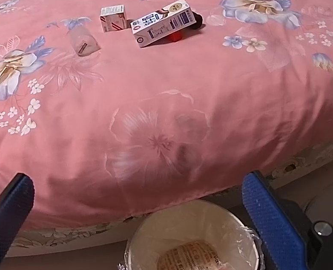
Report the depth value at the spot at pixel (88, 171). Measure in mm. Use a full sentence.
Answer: From the lens, the spot at pixel (88, 171) is about 342 millimeters away.
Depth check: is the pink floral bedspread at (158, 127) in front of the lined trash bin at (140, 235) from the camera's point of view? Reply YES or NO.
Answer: YES.
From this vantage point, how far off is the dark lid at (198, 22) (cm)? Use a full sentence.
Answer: From the lens, the dark lid at (198, 22) is about 49.9 centimeters away.
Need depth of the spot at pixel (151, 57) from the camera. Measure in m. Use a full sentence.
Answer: The camera is separated from the spot at pixel (151, 57) by 0.447 meters.
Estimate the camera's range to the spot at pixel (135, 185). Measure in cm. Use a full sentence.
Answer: The spot at pixel (135, 185) appears at a camera distance of 36.7 centimeters.
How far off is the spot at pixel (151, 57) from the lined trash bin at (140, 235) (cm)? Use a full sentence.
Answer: The spot at pixel (151, 57) lies at a distance from the lined trash bin at (140, 235) of about 35.0 centimeters.
